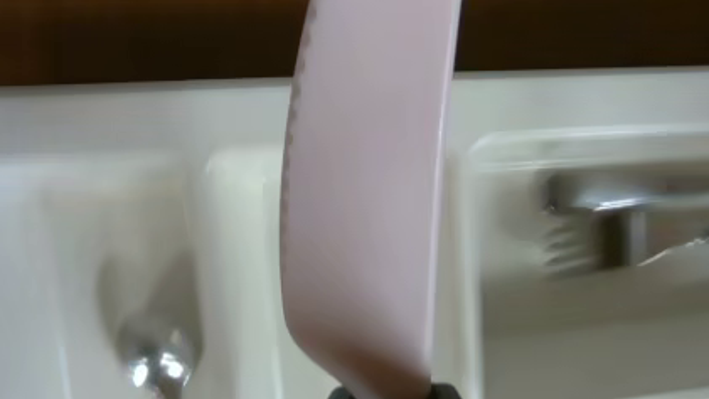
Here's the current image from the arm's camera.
estimated depth of pixel x=362, y=42: 7.4 cm
distance camera to pixel x=78, y=169: 16.9 cm
pixel x=463, y=251 depth (from camera): 18.0 cm
pixel x=588, y=345 camera distance: 21.9 cm
sensor-to-pixel x=437, y=101 distance: 7.6 cm
camera-to-pixel x=689, y=359 distance: 20.8 cm
camera-to-pixel x=376, y=201 distance: 7.9 cm
